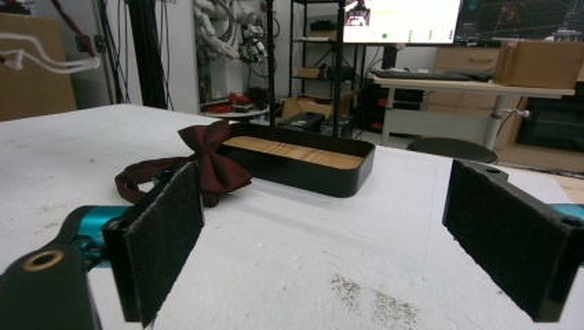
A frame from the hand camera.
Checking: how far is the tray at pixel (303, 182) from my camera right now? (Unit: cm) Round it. 29 centimeters
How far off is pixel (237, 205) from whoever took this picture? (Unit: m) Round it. 0.27 meters
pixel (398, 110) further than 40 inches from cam yes
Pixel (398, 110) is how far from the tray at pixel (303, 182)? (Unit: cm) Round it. 164 centimeters
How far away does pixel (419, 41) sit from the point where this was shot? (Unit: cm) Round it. 157 centimeters
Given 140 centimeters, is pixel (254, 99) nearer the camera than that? no
